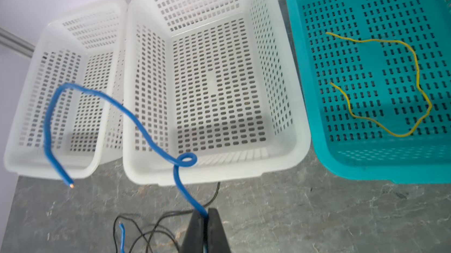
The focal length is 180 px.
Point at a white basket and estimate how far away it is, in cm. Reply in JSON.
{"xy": [212, 94], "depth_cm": 36.8}
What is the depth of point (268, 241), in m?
0.29
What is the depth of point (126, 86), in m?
0.32
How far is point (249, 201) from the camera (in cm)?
30.8
